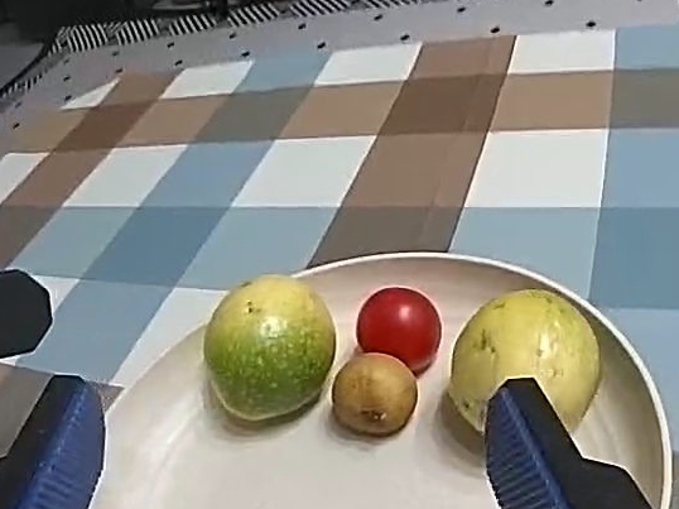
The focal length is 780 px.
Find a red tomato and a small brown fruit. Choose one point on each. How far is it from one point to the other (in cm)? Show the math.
Red tomato: pixel (400, 322), depth: about 26.9 cm
Small brown fruit: pixel (372, 385), depth: about 25.1 cm
Gap across the image: about 2.2 cm
Depth gap = 26.9 - 25.1 = 1.8 cm
Distance = sqrt(gap across the image^2 + depth gap^2) = sqrt(2.2^2 + 1.8^2) = 2.8 cm
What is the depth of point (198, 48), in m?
1.90
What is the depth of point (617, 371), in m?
0.23
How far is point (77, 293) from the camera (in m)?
0.40
